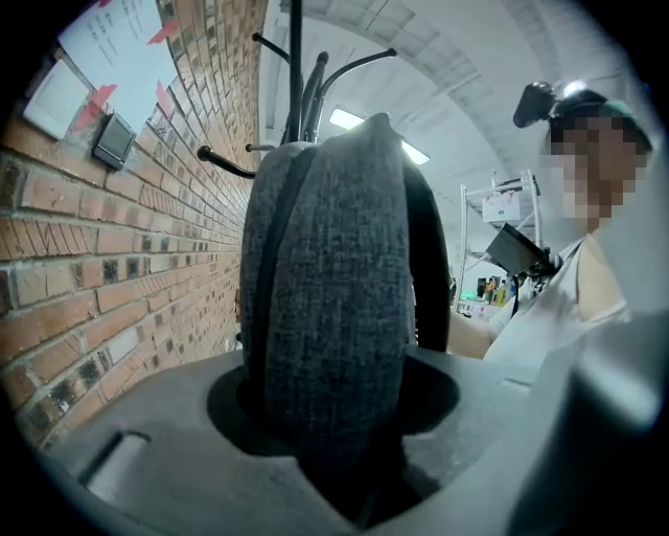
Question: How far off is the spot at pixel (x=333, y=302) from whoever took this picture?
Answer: It's 6.5 centimetres away.

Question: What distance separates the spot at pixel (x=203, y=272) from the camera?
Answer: Roughly 69.3 centimetres from the viewpoint.

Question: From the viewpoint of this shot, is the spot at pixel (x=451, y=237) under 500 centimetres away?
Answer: Yes.

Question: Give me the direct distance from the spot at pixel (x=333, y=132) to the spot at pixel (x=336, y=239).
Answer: Just about 242.3 centimetres.

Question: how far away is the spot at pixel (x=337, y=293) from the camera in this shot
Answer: Looks like 6.5 centimetres.

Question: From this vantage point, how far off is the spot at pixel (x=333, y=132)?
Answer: Its depth is about 171.9 centimetres.

